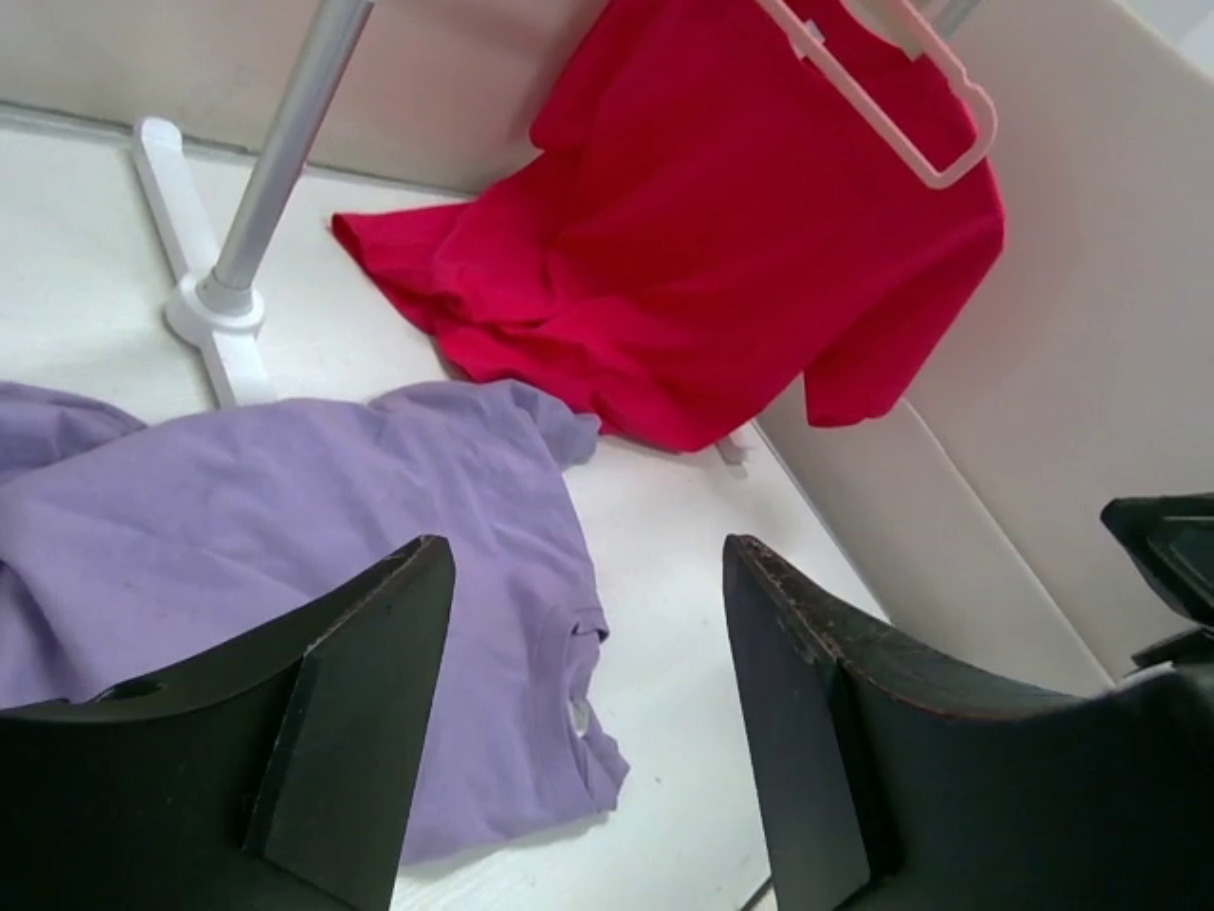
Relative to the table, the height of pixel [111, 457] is 2.9 in.
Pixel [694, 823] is 0.0 in above the table.
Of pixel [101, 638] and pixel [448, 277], pixel [101, 638] is higher.
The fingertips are 12.5 in off the table.
